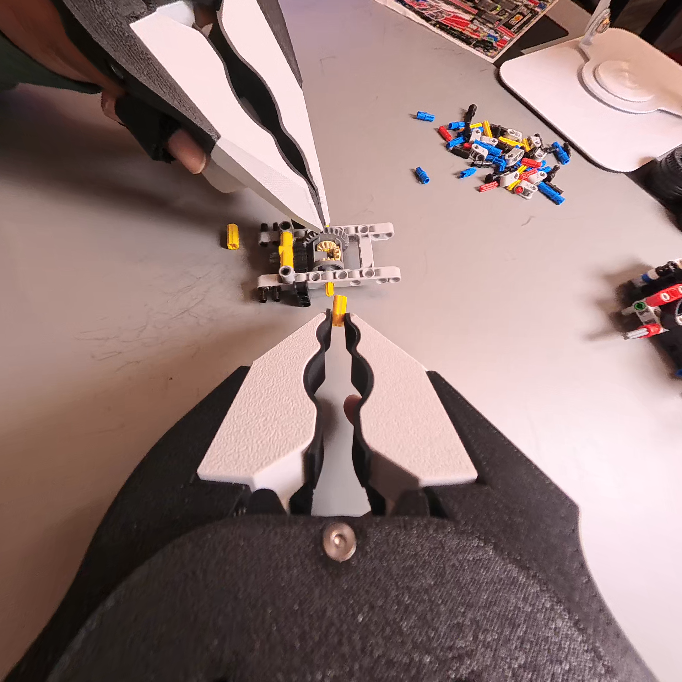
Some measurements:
**Question:** How far into the scene is the surface at [7, 23], counting from the camera (centimetres)?
**Answer:** Around 13.1 cm.

**Question:** Is it the surface at [622, 518] or the surface at [11, 632] that's closer to the camera?
**Answer:** The surface at [11, 632].

**Question:** What is the depth value of the surface at [305, 41] (centimetres)?
**Answer:** Around 28.3 cm.

**Question:** The surface at [306, 353]: less than 5.8 cm from camera? Yes or no?
**Answer:** No.

